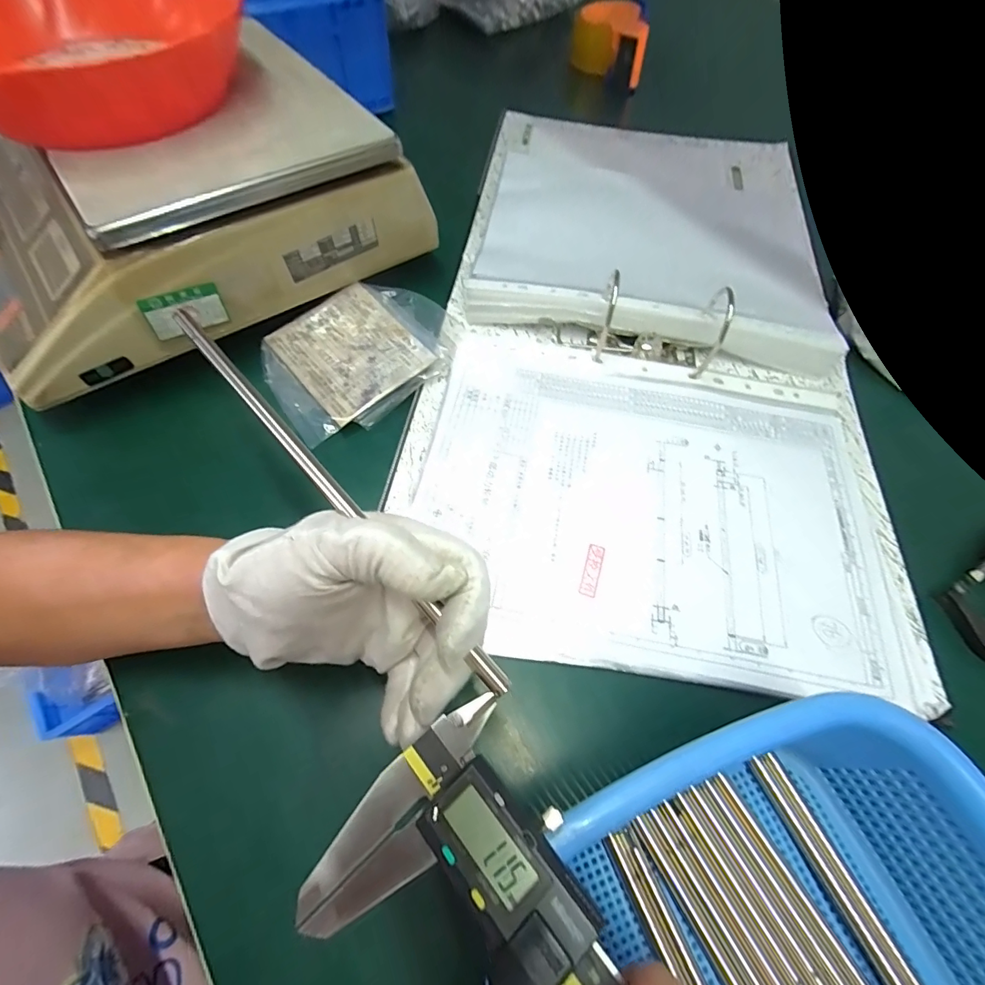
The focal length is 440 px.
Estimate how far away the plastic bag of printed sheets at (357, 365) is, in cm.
34.7
